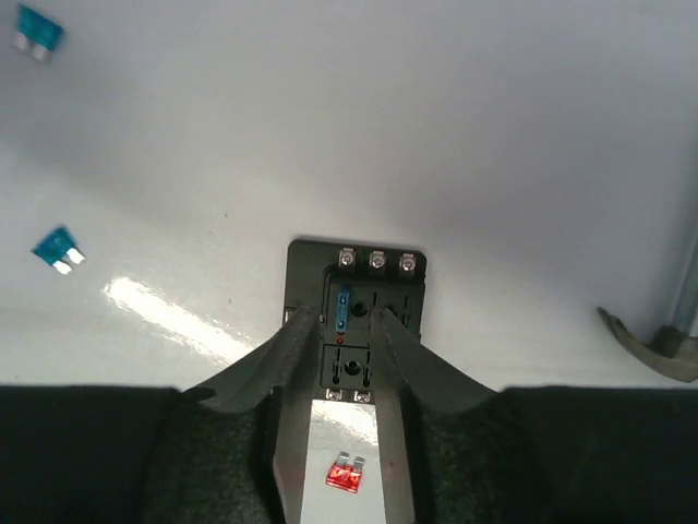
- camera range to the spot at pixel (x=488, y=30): 8 inches.
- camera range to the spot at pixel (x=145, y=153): 8 inches.
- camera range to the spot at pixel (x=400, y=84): 8 inches.
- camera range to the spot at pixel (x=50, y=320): 9 inches.
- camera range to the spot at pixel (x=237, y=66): 8 inches.
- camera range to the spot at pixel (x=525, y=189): 8 inches.
